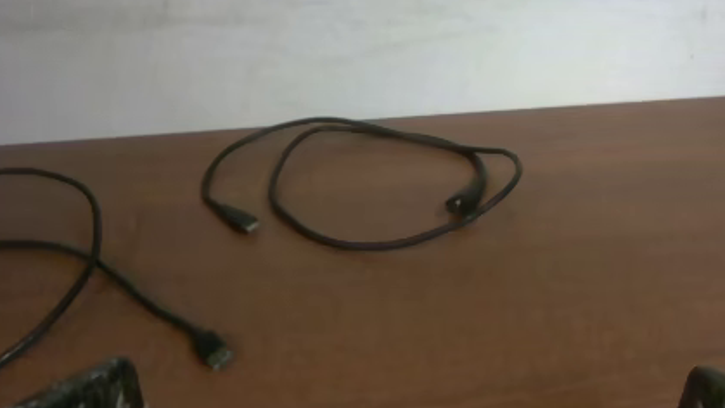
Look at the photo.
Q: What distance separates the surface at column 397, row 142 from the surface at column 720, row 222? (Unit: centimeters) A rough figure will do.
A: approximately 30 cm
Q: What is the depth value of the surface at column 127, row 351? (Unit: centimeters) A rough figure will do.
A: approximately 35 cm
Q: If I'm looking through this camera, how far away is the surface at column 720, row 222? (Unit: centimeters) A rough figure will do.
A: approximately 41 cm
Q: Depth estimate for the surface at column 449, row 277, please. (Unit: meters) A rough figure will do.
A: approximately 0.39 m
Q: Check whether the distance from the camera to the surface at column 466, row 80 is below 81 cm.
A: yes
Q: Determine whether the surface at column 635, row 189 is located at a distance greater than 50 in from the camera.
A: no
